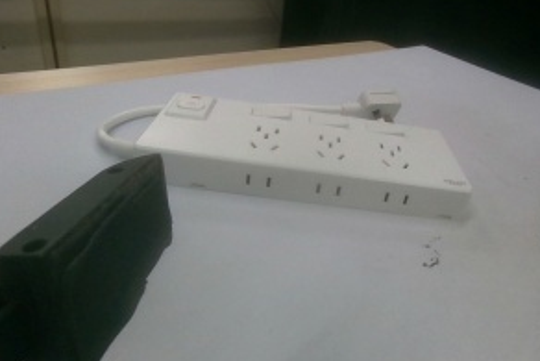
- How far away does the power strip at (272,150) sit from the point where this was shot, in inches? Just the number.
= 10.2
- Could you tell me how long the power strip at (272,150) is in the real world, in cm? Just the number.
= 21.0
